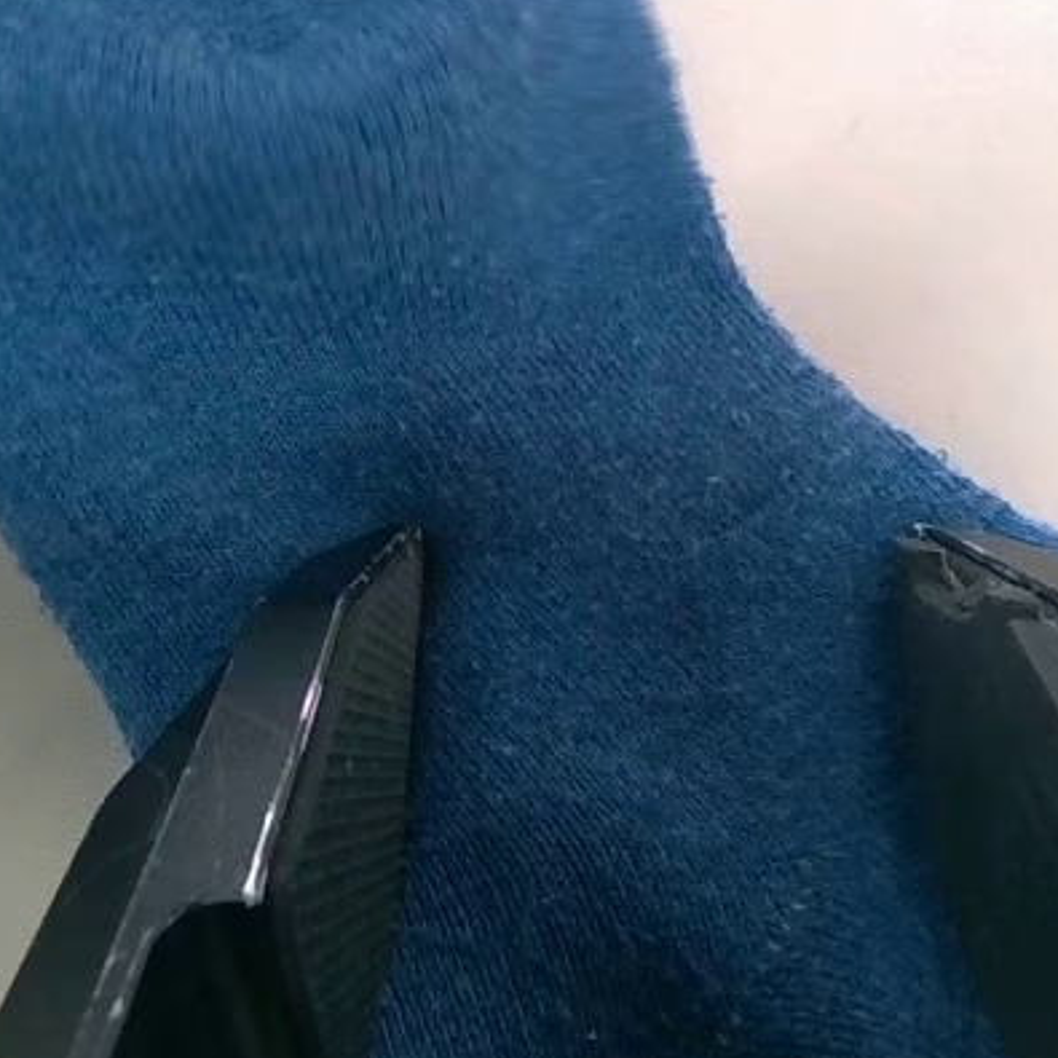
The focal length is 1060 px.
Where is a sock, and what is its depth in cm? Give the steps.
Location: (250, 186)
Edges: (99, 682), (724, 245)
Span in the image = sqrt((724 - 99)**2 + (682 - 245)**2) = 763 px
Actual span ~ 7.0 cm
Depth = focal length * actual span / span in the image = 1060 * 7.0 / 763 = 9.7 cm
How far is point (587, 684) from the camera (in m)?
0.092
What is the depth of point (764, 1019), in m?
0.082
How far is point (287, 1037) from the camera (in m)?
0.063
